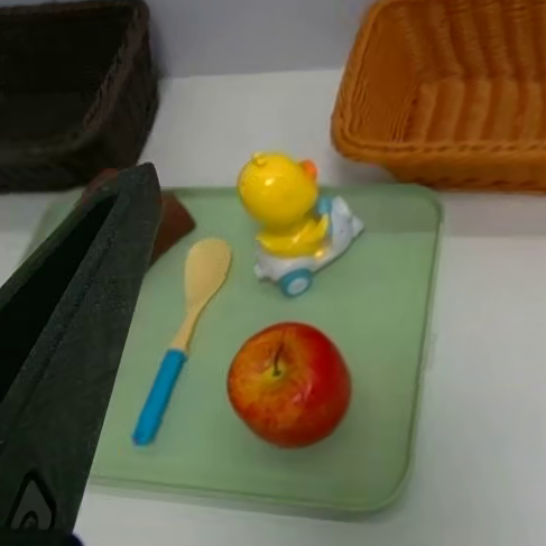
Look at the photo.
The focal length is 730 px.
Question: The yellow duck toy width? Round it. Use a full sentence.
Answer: To fit around the yellow duck toy, the fingers should spread 5 cm.

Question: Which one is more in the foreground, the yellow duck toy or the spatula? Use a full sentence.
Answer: Between the spatula and the yellow duck toy, the nearer to the camera turns out to be the yellow duck toy.

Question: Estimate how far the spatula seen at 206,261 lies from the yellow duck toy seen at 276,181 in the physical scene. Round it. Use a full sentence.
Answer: The vector from the yellow duck toy seen at 276,181 to the spatula seen at 206,261 has a length of 14 cm.

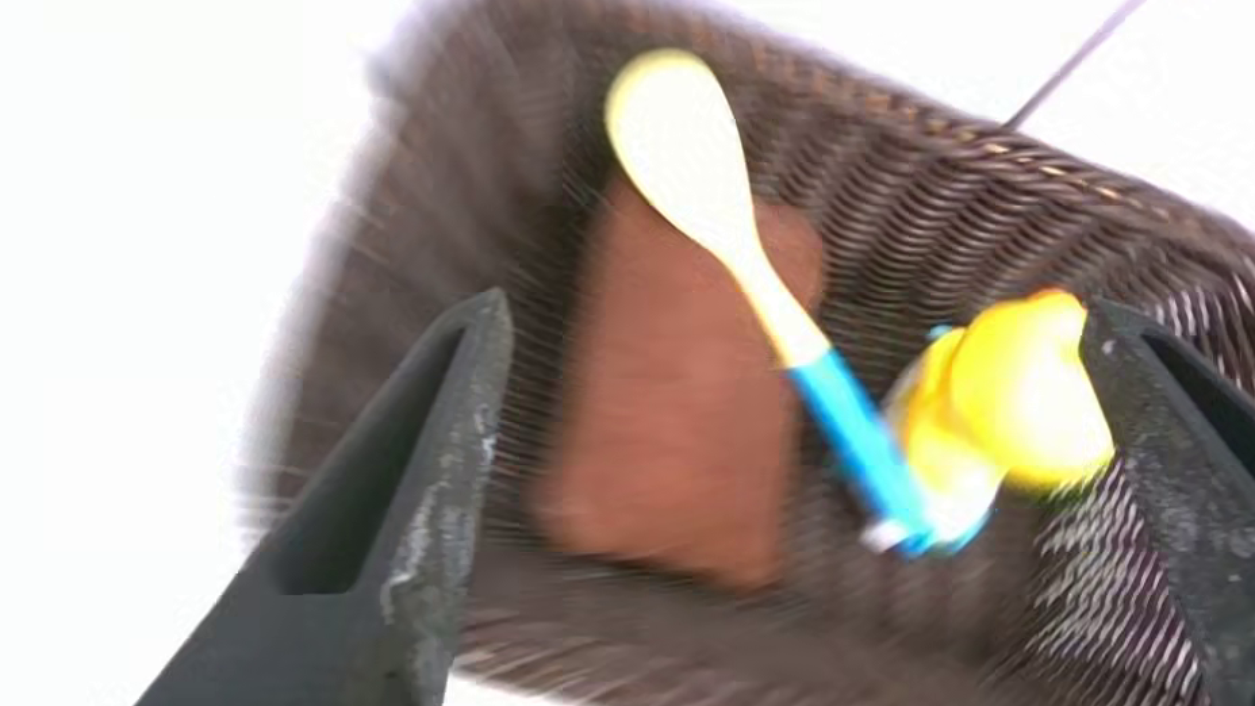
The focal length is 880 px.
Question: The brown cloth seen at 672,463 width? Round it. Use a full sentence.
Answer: To fit around the brown cloth seen at 672,463, the fingers should spread 8 cm.

